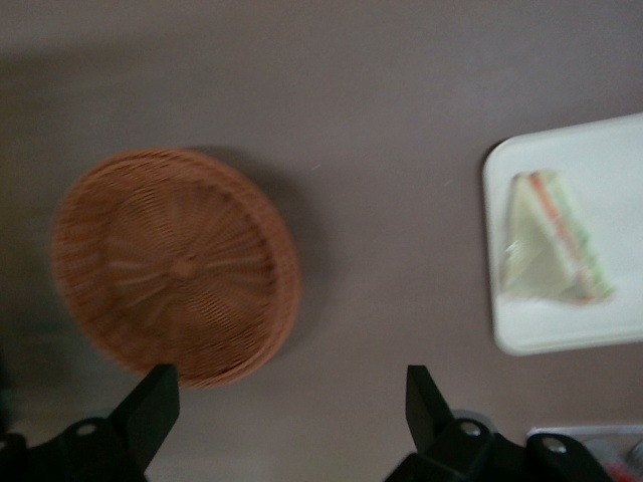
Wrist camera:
(1) What is the distance between the camera and the tray at pixel x=613, y=151? A rough figure will do. Reply in plain English.
Solution: The depth is 16 in.
(2) Find the distance between pixel x=267, y=229 and the camera. A rough figure will do. Reply in plain English.
Solution: Pixel x=267, y=229 sits about 16 in away.
(3) Between pixel x=424, y=21 and pixel x=79, y=342, what's closest to the camera? Reply in plain English.
Solution: Pixel x=424, y=21 is closer to the camera.
(4) Compare pixel x=129, y=39 with pixel x=92, y=381: which one is closer to the camera? Reply in plain English.
Solution: I'd say pixel x=129, y=39.
